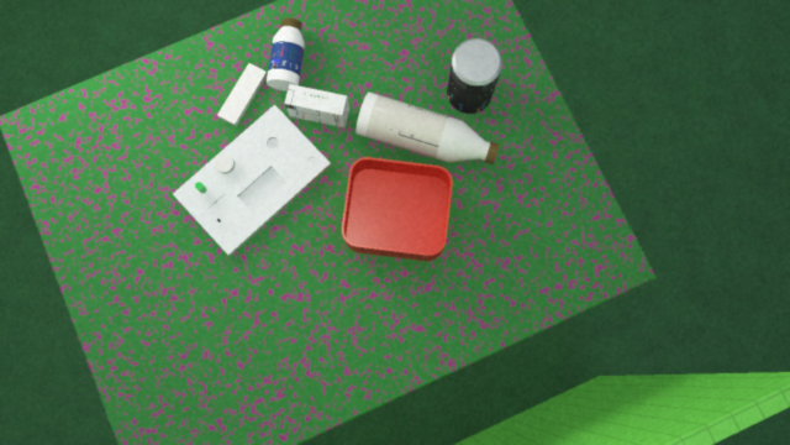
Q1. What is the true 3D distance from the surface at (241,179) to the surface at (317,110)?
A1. Around 147 millimetres

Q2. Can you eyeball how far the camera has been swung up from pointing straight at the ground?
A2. Around 11 degrees

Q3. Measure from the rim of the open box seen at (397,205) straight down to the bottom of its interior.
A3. Around 52 millimetres

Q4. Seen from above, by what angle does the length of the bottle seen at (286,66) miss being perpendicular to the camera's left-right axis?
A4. Around 8 degrees

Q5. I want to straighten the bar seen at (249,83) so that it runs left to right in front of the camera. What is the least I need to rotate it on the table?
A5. Around 62 degrees

